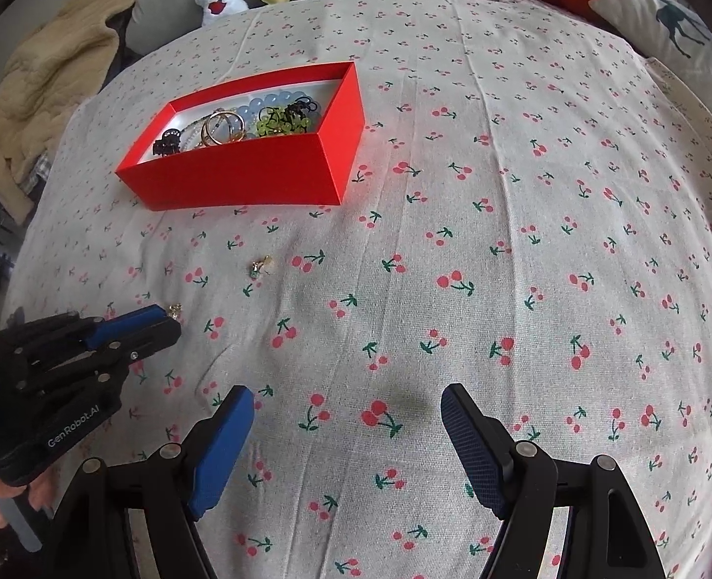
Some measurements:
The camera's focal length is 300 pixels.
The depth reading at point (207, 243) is 18.6cm.
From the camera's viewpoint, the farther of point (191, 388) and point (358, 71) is point (358, 71).
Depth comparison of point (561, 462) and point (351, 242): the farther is point (351, 242).
